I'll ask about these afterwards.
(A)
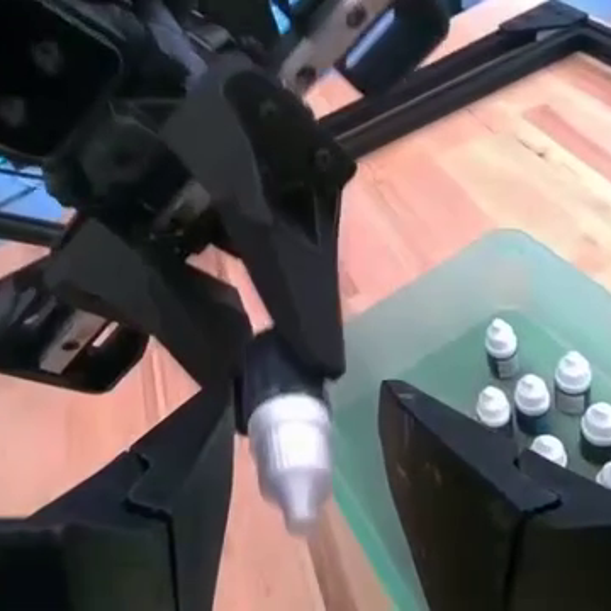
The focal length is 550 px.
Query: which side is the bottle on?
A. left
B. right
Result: B.
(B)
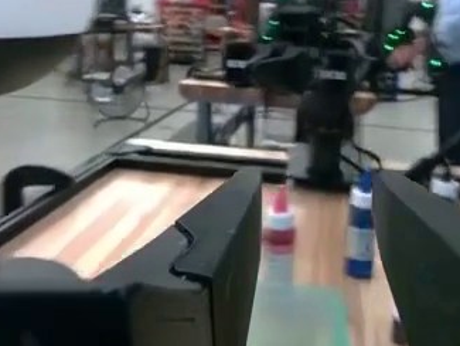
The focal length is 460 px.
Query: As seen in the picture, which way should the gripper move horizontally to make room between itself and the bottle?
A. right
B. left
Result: B.
